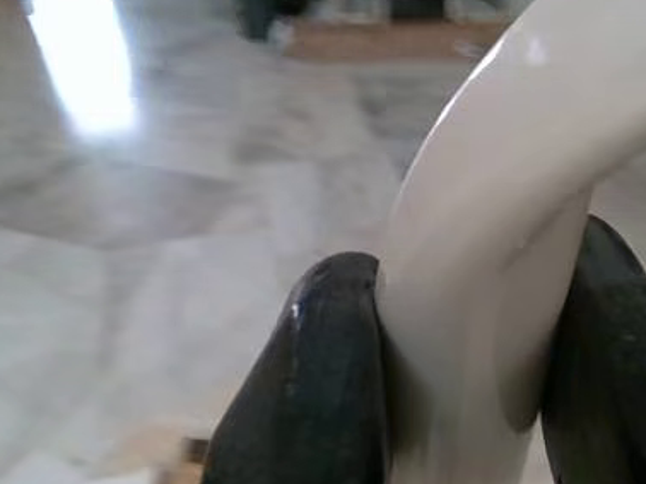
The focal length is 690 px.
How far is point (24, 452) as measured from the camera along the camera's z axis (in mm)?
962

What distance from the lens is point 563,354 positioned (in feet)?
0.235

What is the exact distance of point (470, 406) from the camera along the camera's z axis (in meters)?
0.075

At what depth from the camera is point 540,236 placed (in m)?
0.064

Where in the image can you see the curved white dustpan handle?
(523, 200)

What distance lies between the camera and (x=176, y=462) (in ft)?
3.019

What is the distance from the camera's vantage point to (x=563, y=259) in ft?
0.222

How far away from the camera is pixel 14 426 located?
99.8 cm
